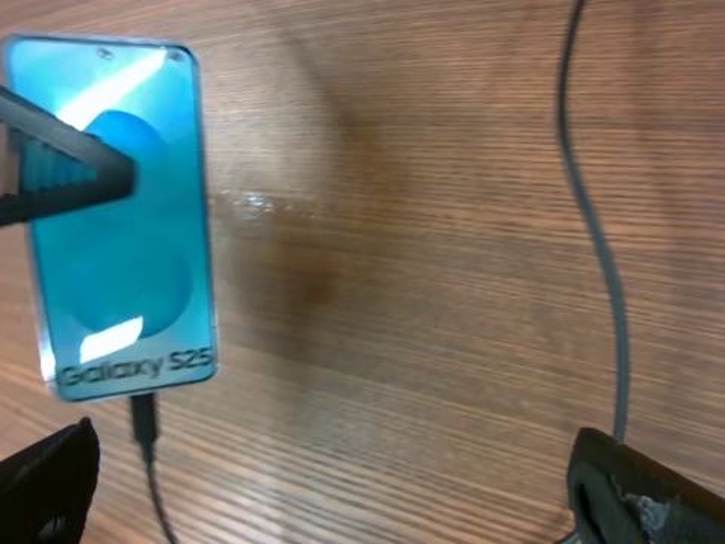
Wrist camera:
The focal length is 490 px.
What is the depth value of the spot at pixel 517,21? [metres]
about 0.235 m
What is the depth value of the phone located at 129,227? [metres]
about 0.191 m
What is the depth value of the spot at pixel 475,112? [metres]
about 0.241 m
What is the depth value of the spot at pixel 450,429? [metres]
about 0.242 m
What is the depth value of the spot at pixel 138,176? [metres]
about 0.188 m
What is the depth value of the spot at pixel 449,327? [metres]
about 0.243 m
